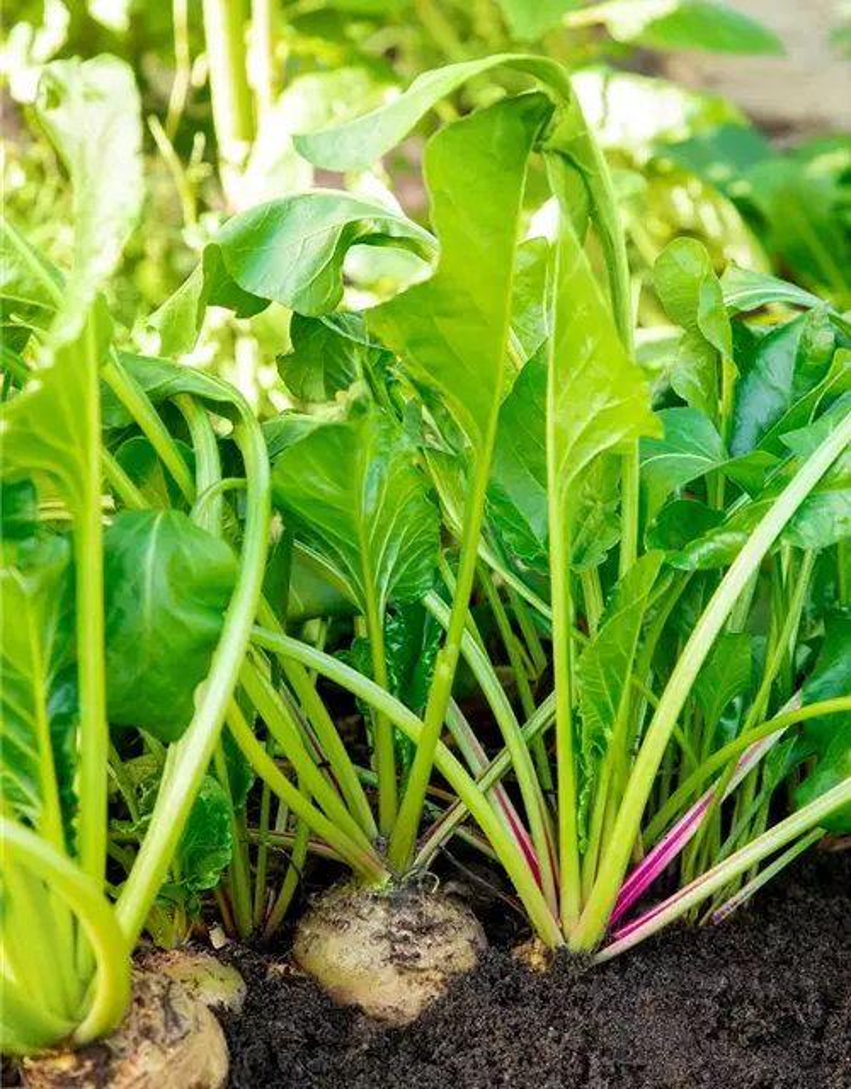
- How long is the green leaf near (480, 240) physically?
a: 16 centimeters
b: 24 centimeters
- a
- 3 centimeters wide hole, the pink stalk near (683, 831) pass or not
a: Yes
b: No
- a
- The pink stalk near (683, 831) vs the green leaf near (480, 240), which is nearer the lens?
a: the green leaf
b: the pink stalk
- a
